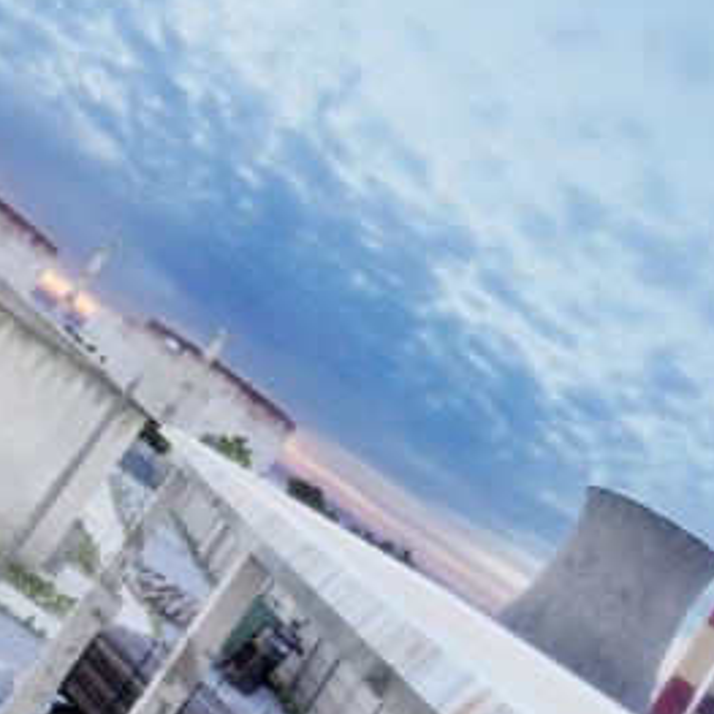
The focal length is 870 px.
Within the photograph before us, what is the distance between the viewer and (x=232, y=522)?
1181cm

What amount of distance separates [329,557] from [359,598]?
0.95m

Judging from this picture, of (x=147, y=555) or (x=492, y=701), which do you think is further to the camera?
(x=147, y=555)

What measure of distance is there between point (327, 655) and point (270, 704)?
475 centimetres

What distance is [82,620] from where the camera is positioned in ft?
56.6

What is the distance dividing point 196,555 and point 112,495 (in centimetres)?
898

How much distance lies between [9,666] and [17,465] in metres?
9.88

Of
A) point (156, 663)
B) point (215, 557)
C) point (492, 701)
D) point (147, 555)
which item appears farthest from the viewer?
point (215, 557)

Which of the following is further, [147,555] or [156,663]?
[147,555]

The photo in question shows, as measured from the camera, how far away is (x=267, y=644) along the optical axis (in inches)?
1629

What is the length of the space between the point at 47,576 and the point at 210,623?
89.1 ft

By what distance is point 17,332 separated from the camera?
31896 millimetres

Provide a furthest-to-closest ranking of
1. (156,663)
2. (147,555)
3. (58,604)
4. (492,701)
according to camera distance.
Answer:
(147,555) → (58,604) → (156,663) → (492,701)

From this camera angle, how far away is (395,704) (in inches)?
251

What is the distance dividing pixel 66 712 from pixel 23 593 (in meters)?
11.4

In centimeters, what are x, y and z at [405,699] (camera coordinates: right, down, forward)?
(25, 230, 631)

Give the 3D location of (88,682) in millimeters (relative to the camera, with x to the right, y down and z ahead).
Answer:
(-6323, 7534, 19832)

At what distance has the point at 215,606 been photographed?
36.4 ft

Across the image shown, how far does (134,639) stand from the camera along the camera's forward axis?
21020 mm

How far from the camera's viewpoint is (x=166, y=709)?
10924 mm

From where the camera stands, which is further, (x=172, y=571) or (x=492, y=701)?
(x=172, y=571)

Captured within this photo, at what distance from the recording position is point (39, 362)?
106 ft

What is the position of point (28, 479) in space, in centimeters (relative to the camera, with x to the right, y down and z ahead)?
(-1283, 479, 3222)
